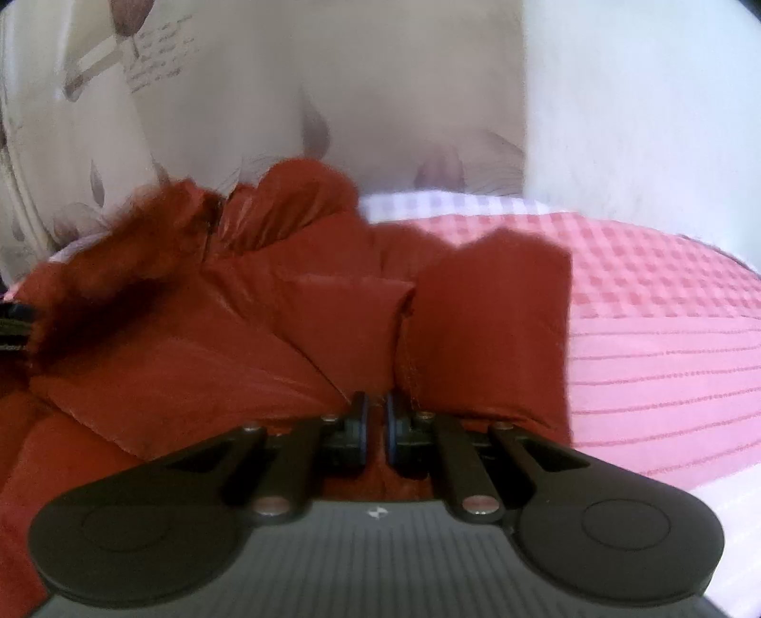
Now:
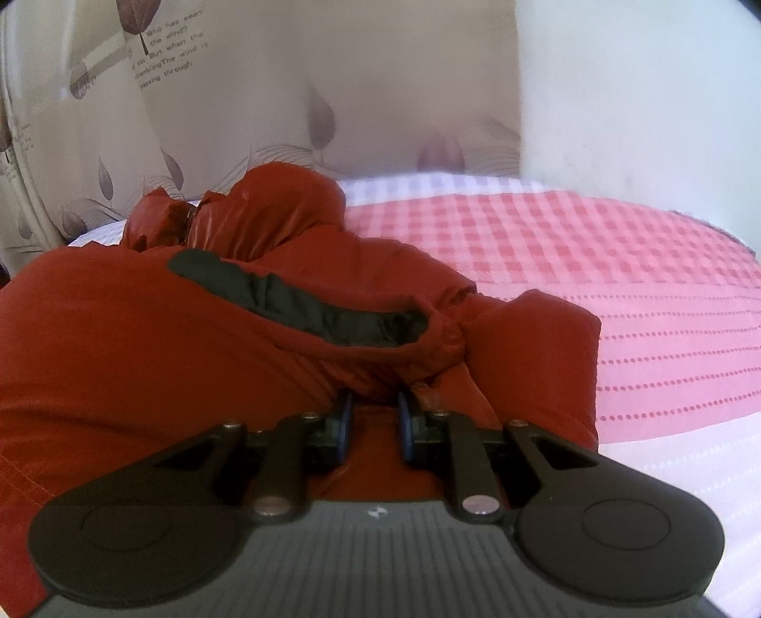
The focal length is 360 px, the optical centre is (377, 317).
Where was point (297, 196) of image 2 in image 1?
moved
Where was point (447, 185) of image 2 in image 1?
[446, 204]
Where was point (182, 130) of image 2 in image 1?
[173, 139]
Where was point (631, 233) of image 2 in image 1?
[641, 259]
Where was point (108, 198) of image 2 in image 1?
[100, 205]
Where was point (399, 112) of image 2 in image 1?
[396, 125]
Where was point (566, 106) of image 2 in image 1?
[574, 121]
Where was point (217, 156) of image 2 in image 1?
[207, 166]
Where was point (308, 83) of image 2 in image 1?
[302, 92]
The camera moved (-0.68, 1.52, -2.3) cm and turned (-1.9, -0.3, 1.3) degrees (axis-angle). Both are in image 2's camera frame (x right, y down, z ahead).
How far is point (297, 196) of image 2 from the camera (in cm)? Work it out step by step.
Same point in image 1: it moved, so can't triangulate
Estimated depth: about 24.7 cm
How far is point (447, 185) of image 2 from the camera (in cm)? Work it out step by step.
Same point in image 1: (446, 204)
Lens distortion: too large to triangulate
Estimated depth: about 37.0 cm
